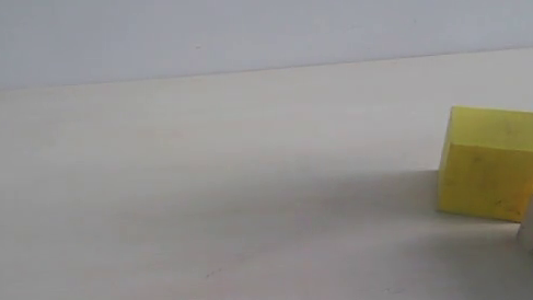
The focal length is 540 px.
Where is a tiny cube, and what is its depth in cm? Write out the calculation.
Position in the image: (495, 151)
Edges: (485, 216), (500, 110)
Span in pixels = √((500 − 485)² + (216 − 110)²) = 107 px
Real span ≈ 7.9 cm
Distance from the camera = focal length × real span ÷ span in pixels = 540 × 7.9 ÷ 107 = 39.9 cm
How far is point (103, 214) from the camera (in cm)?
44.5
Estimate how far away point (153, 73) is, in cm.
66.3
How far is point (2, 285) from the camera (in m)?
0.39
